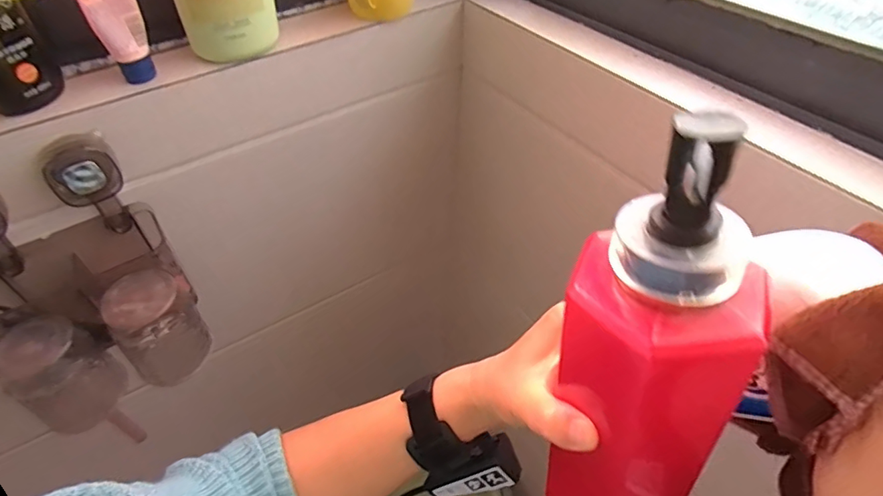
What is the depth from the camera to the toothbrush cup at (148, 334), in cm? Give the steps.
Opposite edges: (125, 275), (191, 375)
Real size across the view ~ 11.3 cm
Apparent size = sqrt((191 - 125)**2 + (375 - 275)**2) = 120 px
Focal length ~ 490 px
Depth = focal length * real size / apparent size = 490 * 11.3 / 120 = 46.1 cm
